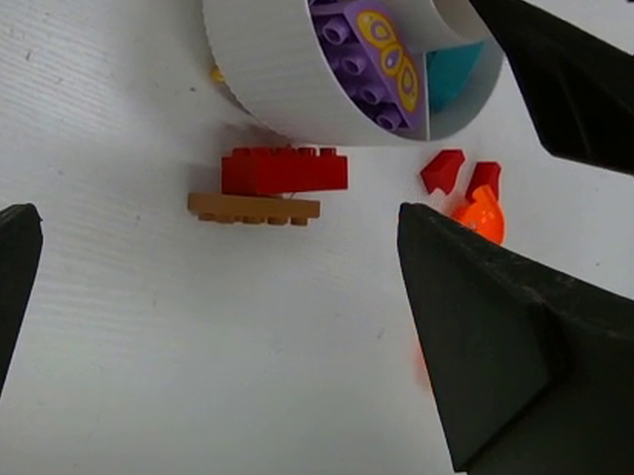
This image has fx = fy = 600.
Operator: Estimate the red lego at (253,172)'s real width, not how big it looks in the image. Use metres.
Robot: 0.023
Operator: Length of the straight line joining the red lego at (253,172) and the brown lego at (214,208) in metres?
Robot: 0.026
Operator: What is the length of the red lego at (253,172) at its widest or tallest, whichever is longer in metres?
Robot: 0.070
Operator: camera to the brown lego at (214,208) distance pls
Use metres.
Robot: 0.295
